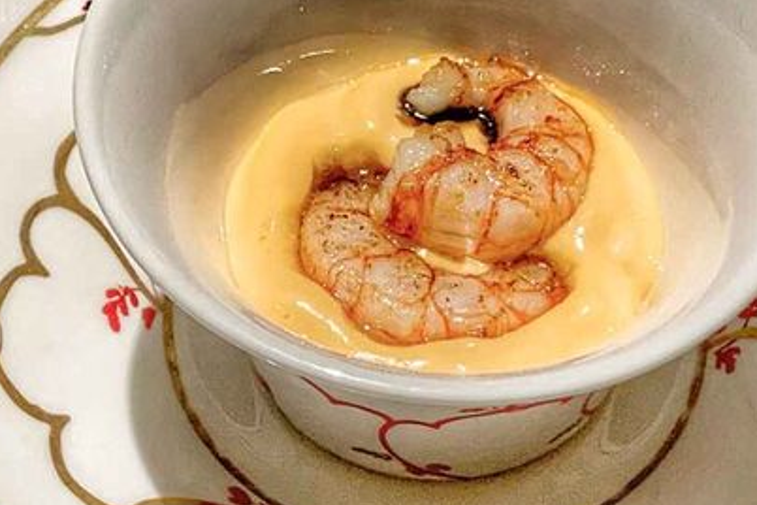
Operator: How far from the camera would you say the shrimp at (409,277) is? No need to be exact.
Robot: 27 centimeters
